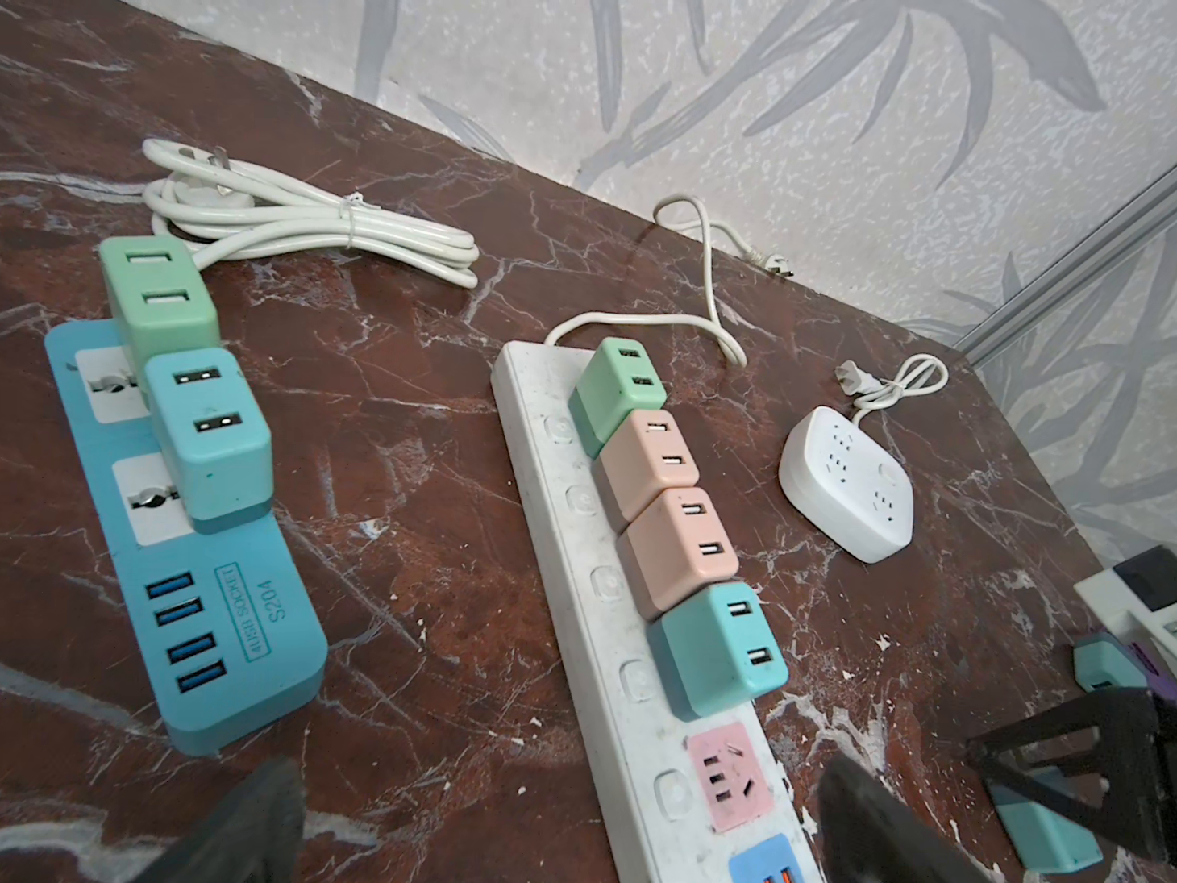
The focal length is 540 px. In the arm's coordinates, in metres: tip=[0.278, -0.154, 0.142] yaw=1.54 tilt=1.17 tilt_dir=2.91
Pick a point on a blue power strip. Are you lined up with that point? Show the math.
Blue power strip: pixel (227, 630)
Spot straight below the gripper: (392, 866)
Gap right in the image ≈ -0.070 m
Gap up in the image ≈ 0.057 m
Image right, in the arm's axes = (cos(yaw), sin(yaw)) = (cos(1.54), sin(1.54)) = (0.031, 1.000)
Image up, in the arm's axes = (-sin(yaw), cos(yaw)) = (-1.000, 0.031)
Move = gap right * image right + gap up * image up = -0.070 * (0.031, 1.000) + 0.057 * (-1.000, 0.031) = (-0.059, -0.068) m
Target = tip + move = (0.278, -0.154) + (-0.059, -0.068) = (0.219, -0.222) m
Distance to move = sqrt((-0.059)^2 + (-0.068)^2) = 0.090 m
Lined up (within 0.02 m)? 0.090 >= 0.02, so no
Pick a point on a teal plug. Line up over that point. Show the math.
Teal plug: pixel (721, 667)
Spot straight below the gripper: (392, 866)
Gap right in the image ≈ 0.100 m
Gap up in the image ≈ 0.056 m
Image right, in the arm's axes = (cos(yaw), sin(yaw)) = (cos(1.54), sin(1.54)) = (0.031, 1.000)
Image up, in the arm's axes = (-sin(yaw), cos(yaw)) = (-1.000, 0.031)
Move = gap right * image right + gap up * image up = 0.100 * (0.031, 1.000) + 0.056 * (-1.000, 0.031) = (-0.053, 0.102) m
Target = tip + move = (0.278, -0.154) + (-0.053, 0.102) = (0.225, -0.052) m
Distance to move = sqrt((-0.053)^2 + 0.102^2) = 0.115 m
Lined up to begin with (within 0.02 m)? 0.115 >= 0.02, so no
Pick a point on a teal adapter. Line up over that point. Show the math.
Teal adapter: pixel (211, 428)
Spot straight below the gripper: (392, 866)
Gap right in the image ≈ -0.088 m
Gap up in the image ≈ 0.099 m
Image right, in the arm's axes = (cos(yaw), sin(yaw)) = (cos(1.54), sin(1.54)) = (0.031, 1.000)
Image up, in the arm's axes = (-sin(yaw), cos(yaw)) = (-1.000, 0.031)
Move = gap right * image right + gap up * image up = -0.088 * (0.031, 1.000) + 0.099 * (-1.000, 0.031) = (-0.102, -0.085) m
Target = tip + move = (0.278, -0.154) + (-0.102, -0.085) = (0.176, -0.239) m
Distance to move = sqrt((-0.102)^2 + (-0.085)^2) = 0.133 m
Lined up to begin with (within 0.02 m)? 0.133 >= 0.02, so no
